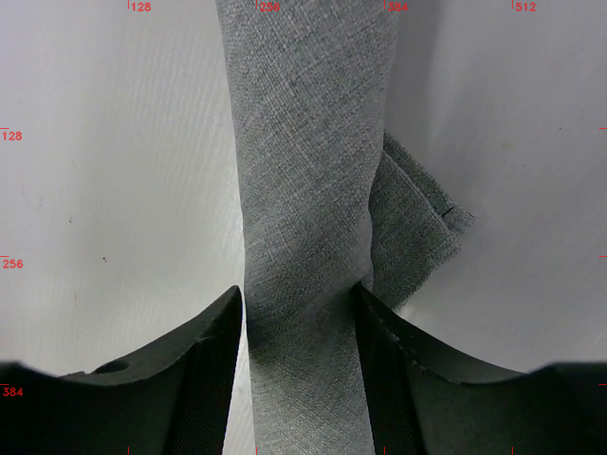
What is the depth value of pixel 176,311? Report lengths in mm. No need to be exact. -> 206
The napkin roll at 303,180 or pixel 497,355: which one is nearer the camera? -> napkin roll at 303,180
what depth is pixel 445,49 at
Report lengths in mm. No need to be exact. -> 116
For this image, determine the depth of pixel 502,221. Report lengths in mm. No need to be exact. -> 127
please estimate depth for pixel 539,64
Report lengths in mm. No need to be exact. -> 108
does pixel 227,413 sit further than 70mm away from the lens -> Yes
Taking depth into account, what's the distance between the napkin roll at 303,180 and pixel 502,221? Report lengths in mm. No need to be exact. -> 71
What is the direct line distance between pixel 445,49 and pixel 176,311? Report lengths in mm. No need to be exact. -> 179
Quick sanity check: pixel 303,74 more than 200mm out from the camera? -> No
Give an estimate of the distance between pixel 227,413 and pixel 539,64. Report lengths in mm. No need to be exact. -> 141
